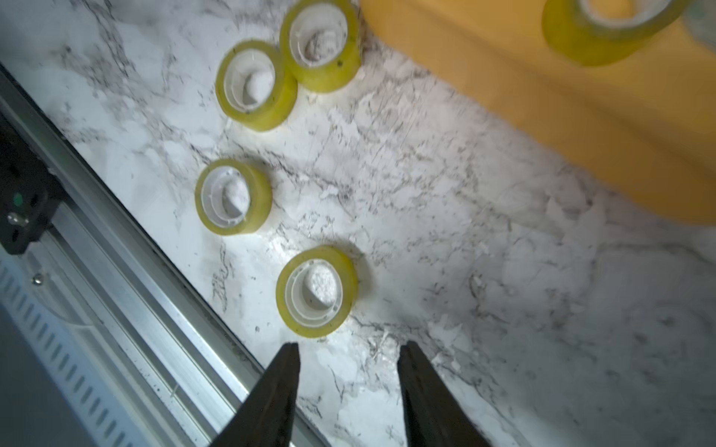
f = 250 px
**Question:** remaining TCP advance to the shallow yellow-orange plastic storage tub at (627, 115)?
A: 11.3 centimetres
B: 7.2 centimetres
**Answer:** B

**Question:** Quick one: lateral offset from the jaws to the shallow yellow-orange plastic storage tub at (627, 115)?
A: 13.8 centimetres left
B: 13.8 centimetres right
**Answer:** B

**Question:** Is the tape roll at (319, 28) leftward or rightward of the gripper?
A: right
B: left
**Answer:** B

